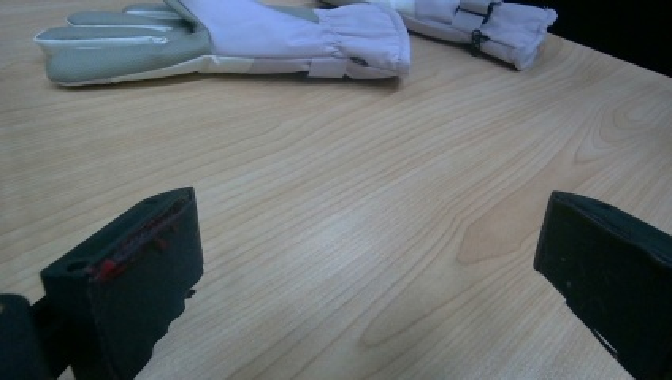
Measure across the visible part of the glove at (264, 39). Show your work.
Actual size ≈ 24.9 cm
Opposite edges: (38, 44), (408, 36)
Apparent size = √((408 − 38)² + (44 − 36)²) = 370 px
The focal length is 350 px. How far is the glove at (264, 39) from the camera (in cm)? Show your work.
Distance from the camera = focal length × actual size / apparent size = 350 × 24.9 / 370 = 23.6 cm
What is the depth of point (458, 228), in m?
0.167
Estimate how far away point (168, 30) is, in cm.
24.3
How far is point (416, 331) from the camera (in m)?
0.127
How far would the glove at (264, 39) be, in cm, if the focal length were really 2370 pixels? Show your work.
Distance from the camera = focal length × actual size / apparent size = 2370 × 24.9 / 370 = 159.5 cm
